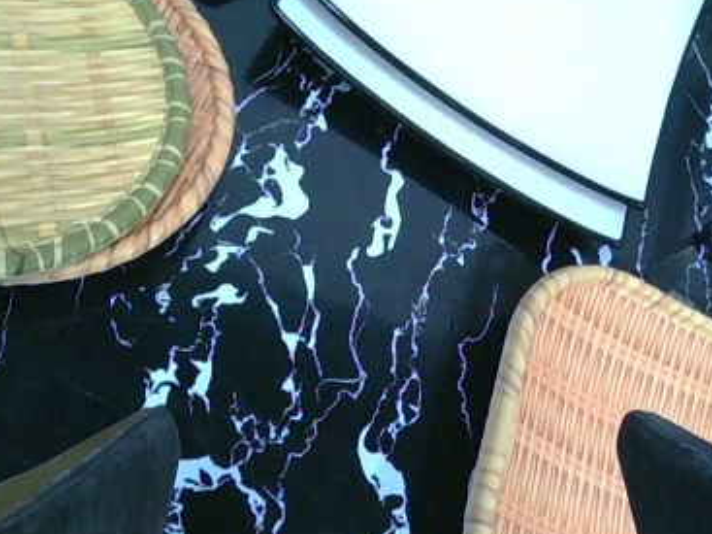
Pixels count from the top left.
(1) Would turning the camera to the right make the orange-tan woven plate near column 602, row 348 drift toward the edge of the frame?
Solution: no
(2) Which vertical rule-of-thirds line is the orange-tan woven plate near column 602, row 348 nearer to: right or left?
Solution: right
